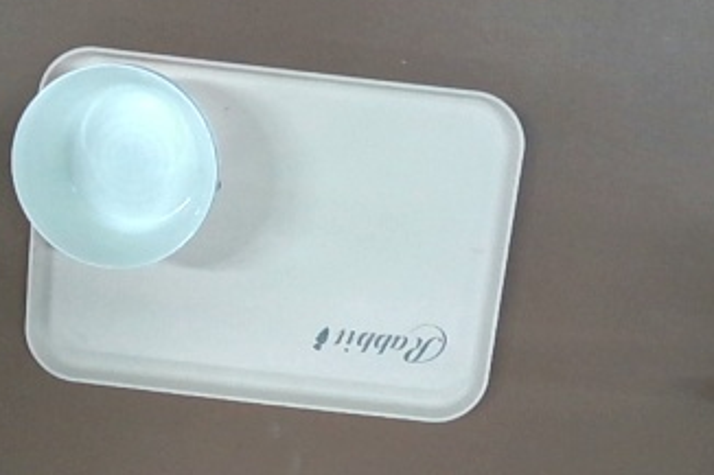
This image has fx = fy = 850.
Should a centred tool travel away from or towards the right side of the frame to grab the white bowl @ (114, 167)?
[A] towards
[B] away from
[B]
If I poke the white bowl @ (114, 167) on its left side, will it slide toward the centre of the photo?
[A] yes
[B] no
[A]
